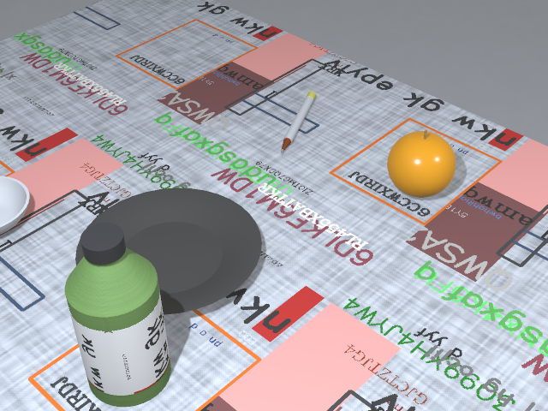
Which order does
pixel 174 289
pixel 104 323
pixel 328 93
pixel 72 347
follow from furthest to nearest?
pixel 328 93, pixel 174 289, pixel 72 347, pixel 104 323

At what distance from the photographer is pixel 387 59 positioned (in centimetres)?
278.4

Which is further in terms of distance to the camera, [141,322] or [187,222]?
[187,222]

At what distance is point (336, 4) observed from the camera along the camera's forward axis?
312.1 cm

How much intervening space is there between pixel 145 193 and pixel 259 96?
23.8 cm

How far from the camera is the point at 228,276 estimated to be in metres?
0.715

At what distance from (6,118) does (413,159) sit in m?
0.490

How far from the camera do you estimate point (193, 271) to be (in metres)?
0.733

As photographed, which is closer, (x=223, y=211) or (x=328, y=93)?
(x=223, y=211)

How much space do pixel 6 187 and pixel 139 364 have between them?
311 millimetres

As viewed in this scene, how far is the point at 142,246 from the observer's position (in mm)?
760

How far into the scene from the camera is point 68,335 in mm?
680

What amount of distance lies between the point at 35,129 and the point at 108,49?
199 millimetres

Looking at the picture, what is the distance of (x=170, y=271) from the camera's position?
733 mm

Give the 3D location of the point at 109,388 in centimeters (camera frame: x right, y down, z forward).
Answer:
(-12.7, 14.1, 60.9)

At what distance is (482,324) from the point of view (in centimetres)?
68.3

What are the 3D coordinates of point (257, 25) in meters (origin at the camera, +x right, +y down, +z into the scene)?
(-0.024, -0.256, 1.117)
